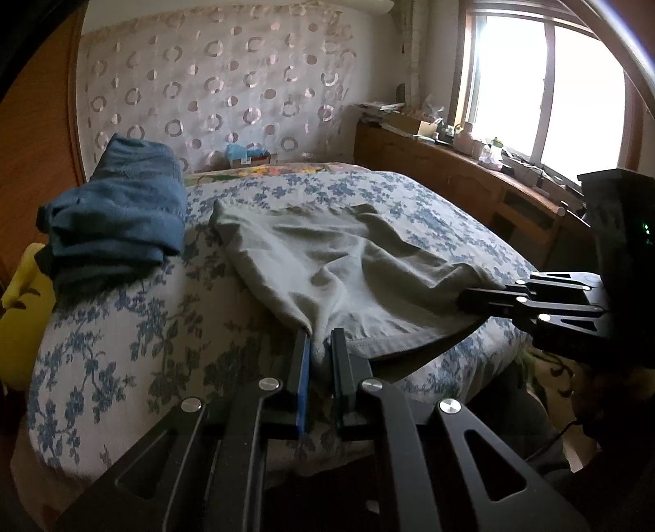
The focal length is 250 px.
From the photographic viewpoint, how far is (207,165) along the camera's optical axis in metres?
1.684

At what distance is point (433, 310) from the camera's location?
179 mm

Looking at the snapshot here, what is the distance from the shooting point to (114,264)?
0.189 meters

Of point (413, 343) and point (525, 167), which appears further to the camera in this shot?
point (525, 167)

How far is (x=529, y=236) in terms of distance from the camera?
94.7 cm

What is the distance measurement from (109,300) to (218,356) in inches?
5.64

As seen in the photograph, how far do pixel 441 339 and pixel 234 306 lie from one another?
164mm

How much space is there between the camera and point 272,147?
1.815m

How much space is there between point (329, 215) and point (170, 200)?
0.644 ft

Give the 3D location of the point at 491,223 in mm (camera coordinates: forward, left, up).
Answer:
(1162, -952, 302)

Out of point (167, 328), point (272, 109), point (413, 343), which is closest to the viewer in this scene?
point (413, 343)

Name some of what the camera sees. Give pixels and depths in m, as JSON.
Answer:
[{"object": "blue-flowered bed", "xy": [135, 327], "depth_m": 0.172}, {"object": "wooden sideboard", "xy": [470, 180], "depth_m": 1.204}]

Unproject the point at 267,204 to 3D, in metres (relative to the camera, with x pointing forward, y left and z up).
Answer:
(0.360, 0.080, 0.108)

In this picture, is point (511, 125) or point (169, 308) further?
point (511, 125)

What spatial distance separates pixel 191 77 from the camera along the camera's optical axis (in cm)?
119.0

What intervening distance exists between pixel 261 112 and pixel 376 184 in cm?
166.1

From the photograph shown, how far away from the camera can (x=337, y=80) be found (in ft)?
5.269

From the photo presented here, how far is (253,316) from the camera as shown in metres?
0.200
